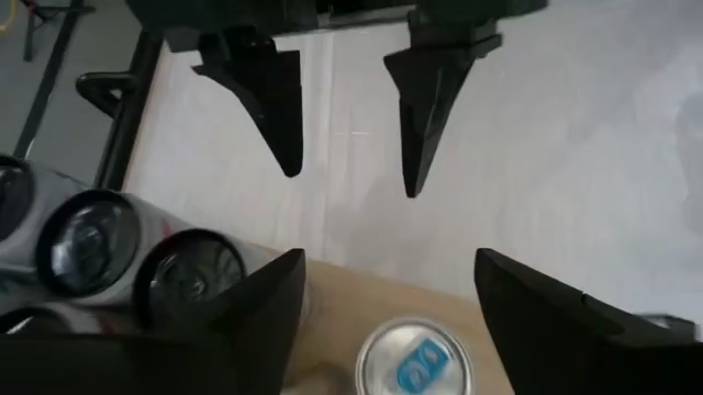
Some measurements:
Query: Distance between end-effector fingertips and the silver can at [37, 188], in centimetres?
Result: 19.3 cm.
